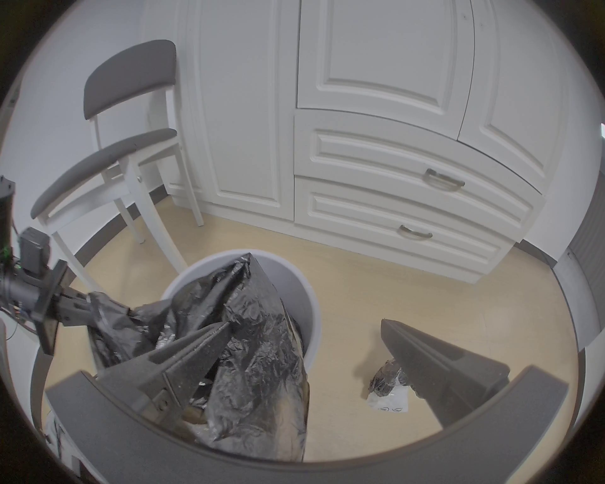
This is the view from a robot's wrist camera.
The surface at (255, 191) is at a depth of 556 millimeters.
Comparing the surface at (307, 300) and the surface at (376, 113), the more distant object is the surface at (376, 113).
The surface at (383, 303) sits 448 millimeters from the camera.
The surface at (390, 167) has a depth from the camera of 352 millimeters.
